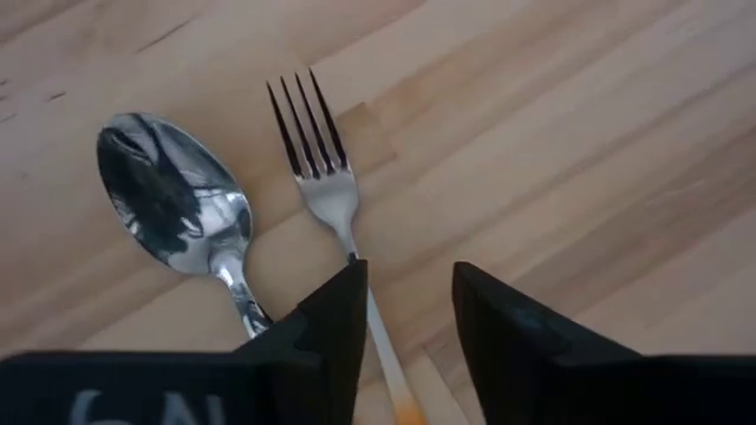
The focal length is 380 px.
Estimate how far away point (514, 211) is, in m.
0.15
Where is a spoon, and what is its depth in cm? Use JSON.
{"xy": [174, 190], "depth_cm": 12.8}
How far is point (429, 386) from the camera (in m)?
0.15
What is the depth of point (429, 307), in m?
0.15
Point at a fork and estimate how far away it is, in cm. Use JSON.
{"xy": [326, 182], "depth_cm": 14.7}
